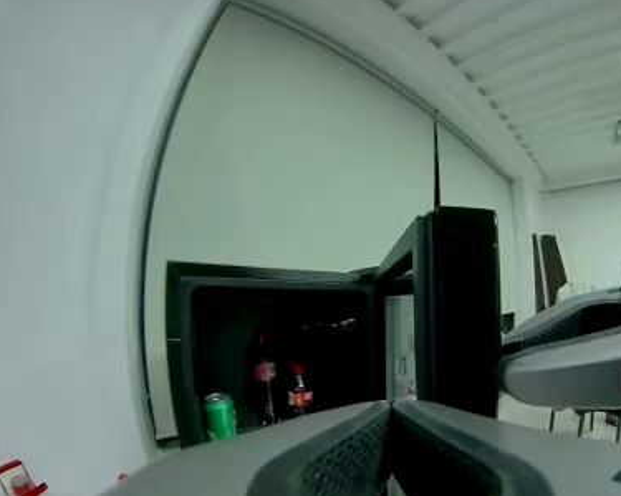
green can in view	Yes.
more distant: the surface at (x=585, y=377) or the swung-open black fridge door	swung-open black fridge door
